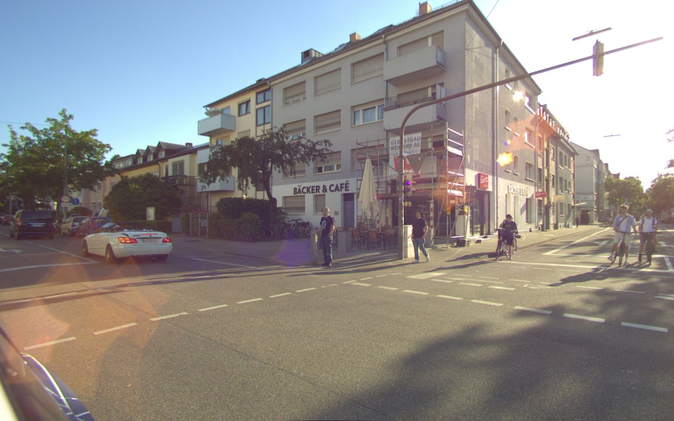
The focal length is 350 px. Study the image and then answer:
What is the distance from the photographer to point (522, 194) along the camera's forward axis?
26.6 metres

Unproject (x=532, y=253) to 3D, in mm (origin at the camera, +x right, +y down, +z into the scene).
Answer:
(8612, 1831, 15008)

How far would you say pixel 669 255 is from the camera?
42.2 feet

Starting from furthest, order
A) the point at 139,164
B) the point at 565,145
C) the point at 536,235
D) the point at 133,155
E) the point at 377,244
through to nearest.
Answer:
the point at 133,155 > the point at 139,164 > the point at 565,145 > the point at 536,235 > the point at 377,244

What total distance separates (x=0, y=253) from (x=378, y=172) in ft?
59.3

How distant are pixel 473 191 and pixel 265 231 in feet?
36.3

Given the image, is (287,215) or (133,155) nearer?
(287,215)

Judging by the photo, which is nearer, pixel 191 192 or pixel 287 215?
pixel 287 215

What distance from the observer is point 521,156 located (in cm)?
2668

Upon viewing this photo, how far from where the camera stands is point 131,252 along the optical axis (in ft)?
34.2

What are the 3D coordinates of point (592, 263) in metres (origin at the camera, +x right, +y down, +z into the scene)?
(8.22, 1.67, 11.05)

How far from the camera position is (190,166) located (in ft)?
122

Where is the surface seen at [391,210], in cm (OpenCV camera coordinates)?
(362, 8, 2116)

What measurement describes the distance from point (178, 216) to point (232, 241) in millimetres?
12426

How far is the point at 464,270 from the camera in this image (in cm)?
997

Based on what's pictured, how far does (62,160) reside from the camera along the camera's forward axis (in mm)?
32746

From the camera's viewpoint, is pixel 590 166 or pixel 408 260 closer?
pixel 408 260

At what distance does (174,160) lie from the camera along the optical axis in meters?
39.2

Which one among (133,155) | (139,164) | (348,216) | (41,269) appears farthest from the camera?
(133,155)

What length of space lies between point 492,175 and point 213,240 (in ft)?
55.4

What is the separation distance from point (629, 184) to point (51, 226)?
297 ft

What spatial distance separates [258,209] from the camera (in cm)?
2280

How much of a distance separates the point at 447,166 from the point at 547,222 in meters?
24.8
